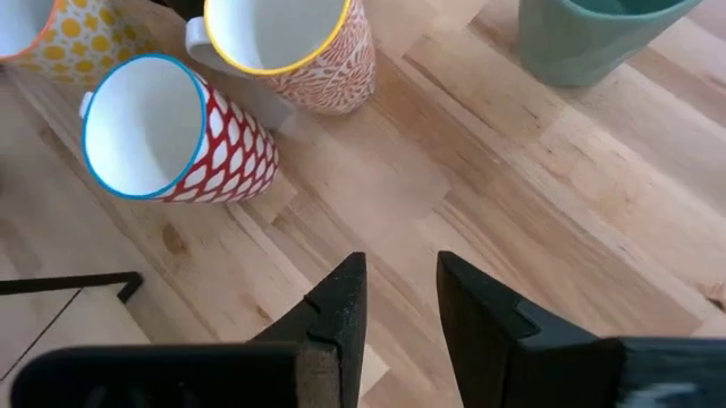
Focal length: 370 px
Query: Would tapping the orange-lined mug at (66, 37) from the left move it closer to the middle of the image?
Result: yes
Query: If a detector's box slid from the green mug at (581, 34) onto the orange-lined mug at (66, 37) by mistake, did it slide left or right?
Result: left
